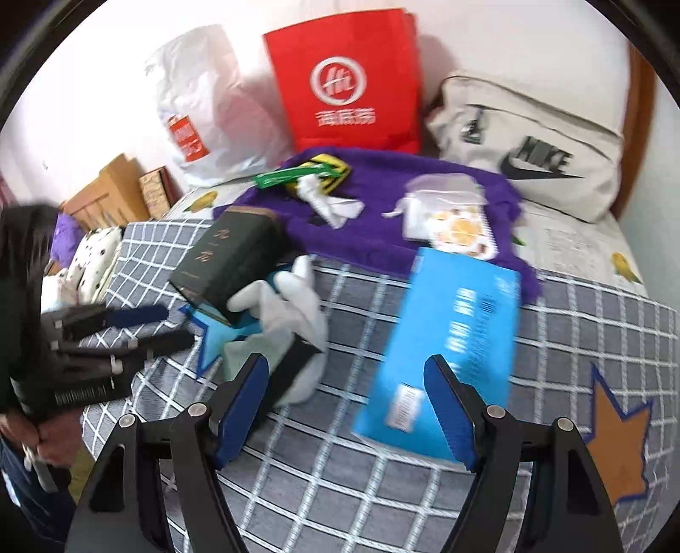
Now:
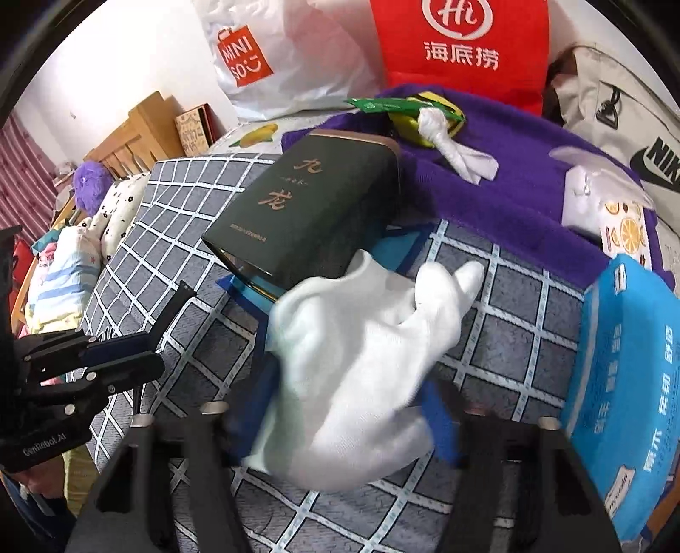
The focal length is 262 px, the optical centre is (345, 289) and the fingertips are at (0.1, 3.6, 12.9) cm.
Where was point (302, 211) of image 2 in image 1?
[216, 262]
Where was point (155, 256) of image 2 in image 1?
[135, 297]
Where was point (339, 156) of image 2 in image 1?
[240, 225]
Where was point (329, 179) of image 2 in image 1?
[233, 241]
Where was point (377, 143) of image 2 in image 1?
[261, 214]
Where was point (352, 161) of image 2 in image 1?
[246, 227]
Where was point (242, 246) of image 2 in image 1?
[190, 284]
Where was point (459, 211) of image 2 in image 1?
[319, 247]
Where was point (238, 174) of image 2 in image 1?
[189, 236]
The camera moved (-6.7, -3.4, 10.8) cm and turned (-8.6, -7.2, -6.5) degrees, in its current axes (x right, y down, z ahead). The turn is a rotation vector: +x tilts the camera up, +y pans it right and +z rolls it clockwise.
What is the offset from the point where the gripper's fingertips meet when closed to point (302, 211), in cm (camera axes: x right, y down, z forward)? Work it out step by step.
Same point in image 1: (216, 262)
Lens distortion: too large to triangulate
Depth ~ 12.8 cm
Right of the camera ~ -2.2 cm
Down from the camera ~ -4.0 cm
Offset = (right, down, depth) - fingertips = (-2.2, -4.0, 12.8) - (0.1, 3.6, 12.9) = (-2.3, -7.6, -0.1) cm
Is that point where the fingertips would close? no
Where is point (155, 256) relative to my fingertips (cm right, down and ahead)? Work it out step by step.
Same point in image 1: (135, 297)
Lens distortion: too large to triangulate
Depth ~ 23.8 cm
Right of the camera ~ -21.5 cm
Down from the camera ~ -3.7 cm
Offset = (right, down, depth) - fingertips = (-21.5, -3.7, 23.8) - (0.1, 3.6, 12.9) = (-21.6, -7.3, 10.9) cm
Is that point where the fingertips would close? no
